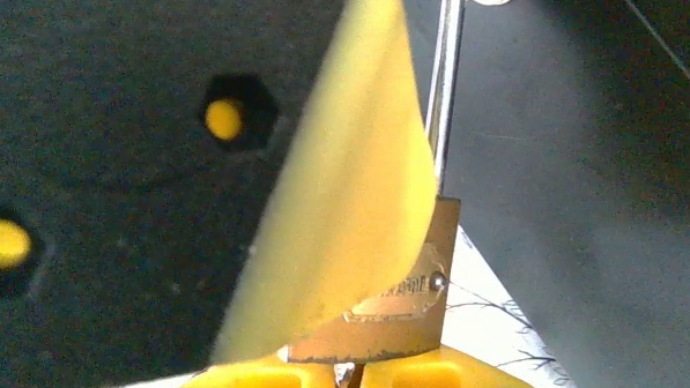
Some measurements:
**How big is the gap between the gripper tips and the padlock located at (391, 301)? (in centimetres) Just the number.**
3.1

